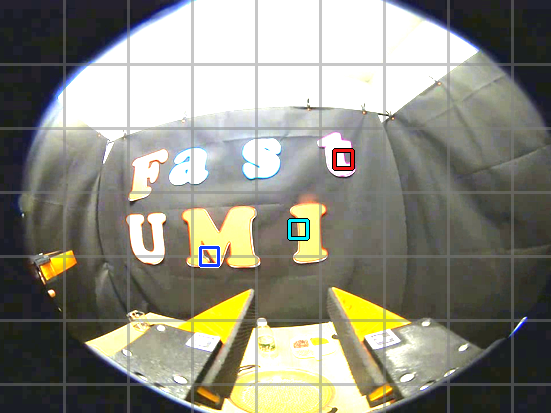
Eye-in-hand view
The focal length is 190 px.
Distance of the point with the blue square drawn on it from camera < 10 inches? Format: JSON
{"value": false}
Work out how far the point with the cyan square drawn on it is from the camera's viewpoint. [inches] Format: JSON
{"value_in": 31.8}
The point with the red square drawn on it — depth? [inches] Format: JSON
{"value_in": 34.3}
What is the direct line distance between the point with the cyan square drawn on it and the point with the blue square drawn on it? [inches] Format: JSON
{"value_in": 16.7}
